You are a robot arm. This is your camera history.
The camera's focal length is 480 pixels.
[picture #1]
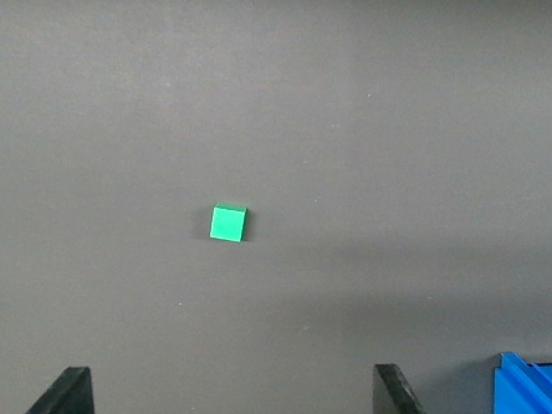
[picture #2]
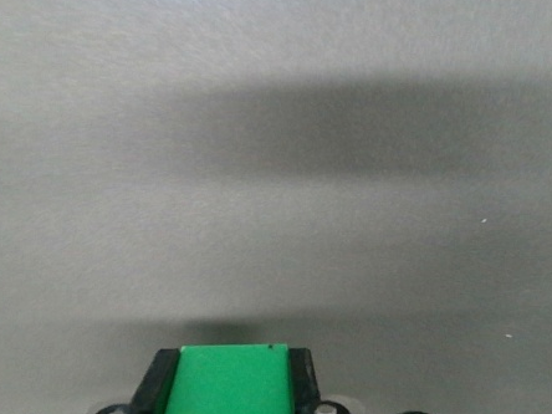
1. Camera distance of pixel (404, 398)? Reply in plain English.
Looks like 17.9 centimetres.
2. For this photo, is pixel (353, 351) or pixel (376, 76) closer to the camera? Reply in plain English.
Pretty sure it's pixel (376, 76).
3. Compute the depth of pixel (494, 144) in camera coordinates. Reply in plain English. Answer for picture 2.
14.9 centimetres.
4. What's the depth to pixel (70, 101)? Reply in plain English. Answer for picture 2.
It's about 14.9 centimetres away.
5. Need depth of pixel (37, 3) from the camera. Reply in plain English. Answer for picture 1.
It's roughly 54.6 centimetres from the lens.
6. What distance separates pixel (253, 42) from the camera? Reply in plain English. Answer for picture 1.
55.1 centimetres, roughly.
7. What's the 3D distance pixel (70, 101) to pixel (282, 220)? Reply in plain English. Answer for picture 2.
Estimated: 7.7 centimetres.
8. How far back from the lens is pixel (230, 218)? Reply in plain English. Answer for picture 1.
It's roughly 54.8 centimetres from the lens.
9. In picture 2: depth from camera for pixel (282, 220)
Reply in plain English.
15.9 centimetres.
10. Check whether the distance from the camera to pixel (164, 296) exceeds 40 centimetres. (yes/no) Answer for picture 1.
Yes
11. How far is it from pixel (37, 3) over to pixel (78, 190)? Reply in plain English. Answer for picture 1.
They're about 21.9 centimetres apart.
